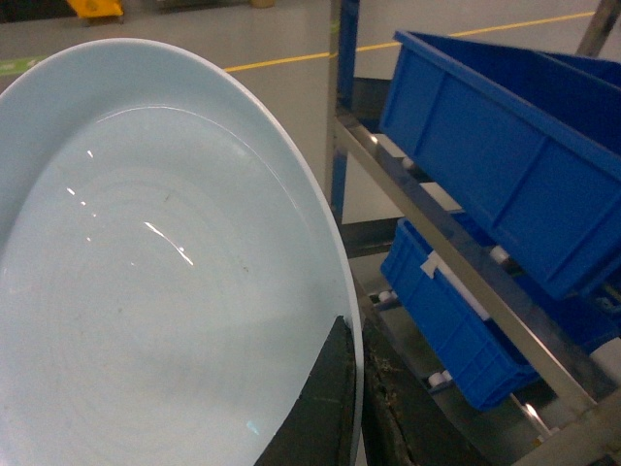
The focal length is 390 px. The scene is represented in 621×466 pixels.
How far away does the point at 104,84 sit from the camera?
12.5 cm

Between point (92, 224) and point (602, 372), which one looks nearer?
point (92, 224)

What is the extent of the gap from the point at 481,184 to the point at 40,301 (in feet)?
1.74

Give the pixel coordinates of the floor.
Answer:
[374,194]

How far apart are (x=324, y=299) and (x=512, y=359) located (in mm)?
719

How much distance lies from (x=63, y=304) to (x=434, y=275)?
2.560 feet

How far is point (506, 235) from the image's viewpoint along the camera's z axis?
521 mm

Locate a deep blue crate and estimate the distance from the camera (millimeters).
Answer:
[506, 135], 491 millimeters

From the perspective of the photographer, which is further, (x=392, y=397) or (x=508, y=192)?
(x=508, y=192)

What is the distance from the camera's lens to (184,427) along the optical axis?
122 millimetres

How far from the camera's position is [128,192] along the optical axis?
0.443 feet

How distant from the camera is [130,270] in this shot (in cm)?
13.3

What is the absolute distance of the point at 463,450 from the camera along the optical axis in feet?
0.20

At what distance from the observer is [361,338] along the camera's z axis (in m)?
0.09

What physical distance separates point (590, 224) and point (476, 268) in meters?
0.14

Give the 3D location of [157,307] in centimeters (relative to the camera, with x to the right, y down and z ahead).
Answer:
(-5.3, 2.2, 12.9)

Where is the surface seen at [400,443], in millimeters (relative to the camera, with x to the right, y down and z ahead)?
(14, 33, 64)

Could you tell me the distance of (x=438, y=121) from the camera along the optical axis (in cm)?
59.8

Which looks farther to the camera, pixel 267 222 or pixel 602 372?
pixel 602 372
